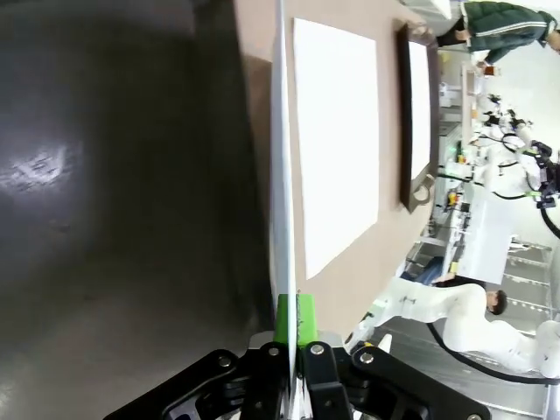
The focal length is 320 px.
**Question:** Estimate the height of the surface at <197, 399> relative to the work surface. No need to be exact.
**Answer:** Approximately 0.12m.

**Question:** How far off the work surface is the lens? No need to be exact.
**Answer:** Approximately 0.18m.

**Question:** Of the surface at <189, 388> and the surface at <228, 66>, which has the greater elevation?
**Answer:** The surface at <189, 388>.

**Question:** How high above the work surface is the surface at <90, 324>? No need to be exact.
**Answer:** Approximately 0.00m.

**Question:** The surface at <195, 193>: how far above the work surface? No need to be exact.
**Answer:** Approximately 0.00m.

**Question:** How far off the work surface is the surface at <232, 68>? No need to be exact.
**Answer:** Approximately 0.02m.

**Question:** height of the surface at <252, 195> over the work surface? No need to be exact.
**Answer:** Approximately 0.02m.

